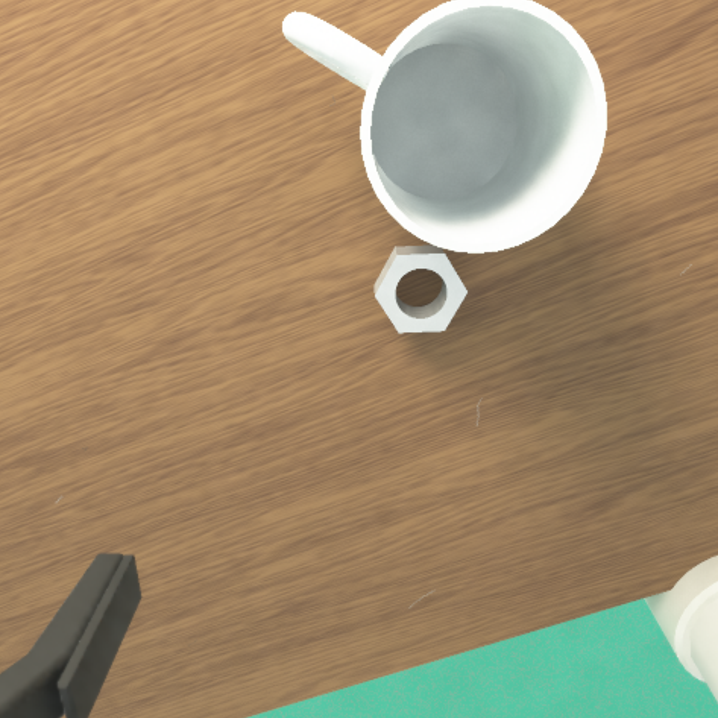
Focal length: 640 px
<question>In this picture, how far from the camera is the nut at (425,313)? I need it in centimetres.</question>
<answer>31.8 centimetres</answer>
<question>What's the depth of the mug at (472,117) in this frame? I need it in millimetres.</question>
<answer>293 millimetres</answer>
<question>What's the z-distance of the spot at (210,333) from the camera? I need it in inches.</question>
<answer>13.2 inches</answer>
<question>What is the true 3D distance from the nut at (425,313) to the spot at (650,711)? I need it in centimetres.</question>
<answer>181.7 centimetres</answer>
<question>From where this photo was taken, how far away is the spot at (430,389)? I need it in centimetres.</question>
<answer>34.7 centimetres</answer>
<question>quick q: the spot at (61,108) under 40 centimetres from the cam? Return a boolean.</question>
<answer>true</answer>
